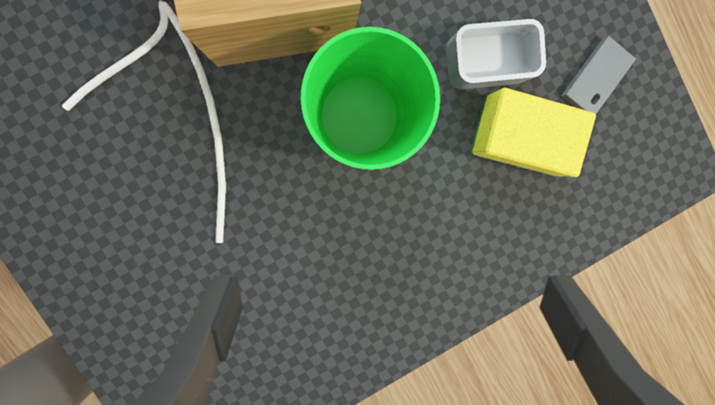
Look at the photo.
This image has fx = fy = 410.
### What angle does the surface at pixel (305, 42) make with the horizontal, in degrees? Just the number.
90

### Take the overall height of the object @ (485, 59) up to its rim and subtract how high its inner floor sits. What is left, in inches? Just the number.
1.0

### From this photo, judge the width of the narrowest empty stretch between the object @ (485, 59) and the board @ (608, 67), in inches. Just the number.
1.5

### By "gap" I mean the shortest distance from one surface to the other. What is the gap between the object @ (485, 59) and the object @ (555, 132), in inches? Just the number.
0.3

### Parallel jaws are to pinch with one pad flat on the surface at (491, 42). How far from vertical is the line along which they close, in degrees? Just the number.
0

